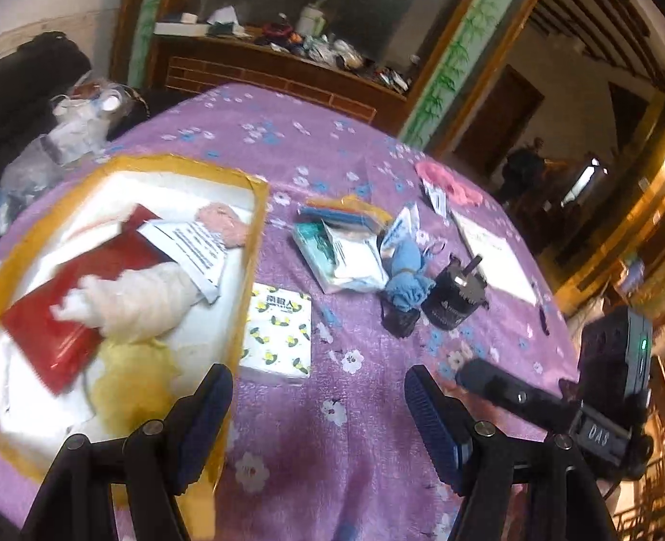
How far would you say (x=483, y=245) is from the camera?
20.56 inches

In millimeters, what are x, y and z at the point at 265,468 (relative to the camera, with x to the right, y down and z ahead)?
(-41, 125, 153)

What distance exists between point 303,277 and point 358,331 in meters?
0.07

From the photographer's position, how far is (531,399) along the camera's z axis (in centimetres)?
11.6

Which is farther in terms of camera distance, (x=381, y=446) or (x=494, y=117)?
(x=494, y=117)

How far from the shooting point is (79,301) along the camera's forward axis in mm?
104

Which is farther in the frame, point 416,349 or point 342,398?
point 416,349

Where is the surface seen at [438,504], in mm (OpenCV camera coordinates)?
(88, 183, 167)

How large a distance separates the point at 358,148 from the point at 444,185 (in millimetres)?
210

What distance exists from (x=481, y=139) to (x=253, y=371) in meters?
4.69

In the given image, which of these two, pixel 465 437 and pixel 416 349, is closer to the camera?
pixel 465 437

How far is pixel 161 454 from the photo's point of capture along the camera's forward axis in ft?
0.19

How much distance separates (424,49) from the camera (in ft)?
3.40

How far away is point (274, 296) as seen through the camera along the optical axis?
22.3 centimetres

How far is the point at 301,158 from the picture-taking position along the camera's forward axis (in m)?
0.46

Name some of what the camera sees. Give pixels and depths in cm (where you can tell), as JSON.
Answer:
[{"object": "black motor", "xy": [455, 294], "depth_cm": 28.5}, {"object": "tissue pack", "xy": [280, 333], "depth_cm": 20.3}, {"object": "cream soft toy", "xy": [141, 299], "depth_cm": 14.5}, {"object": "yellow-rimmed box", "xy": [256, 227], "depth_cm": 25.3}, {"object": "yellow cloth", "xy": [132, 385]}, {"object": "paper sheet", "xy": [496, 266], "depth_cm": 48.5}]

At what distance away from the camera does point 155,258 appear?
0.18 m

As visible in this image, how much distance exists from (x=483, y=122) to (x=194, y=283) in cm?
467.6
